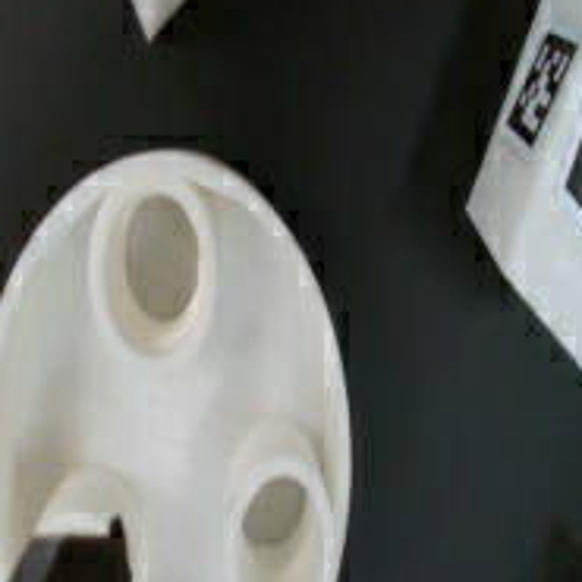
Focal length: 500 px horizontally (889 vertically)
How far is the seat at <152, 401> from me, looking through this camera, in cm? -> Approx. 15 cm.
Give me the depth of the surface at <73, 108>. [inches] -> Approx. 6 in.
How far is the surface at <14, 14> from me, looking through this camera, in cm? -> Approx. 15 cm.
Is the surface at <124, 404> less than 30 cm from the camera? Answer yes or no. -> Yes.
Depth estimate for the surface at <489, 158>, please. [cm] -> Approx. 17 cm.
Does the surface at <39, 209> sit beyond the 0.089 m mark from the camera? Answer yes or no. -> Yes.
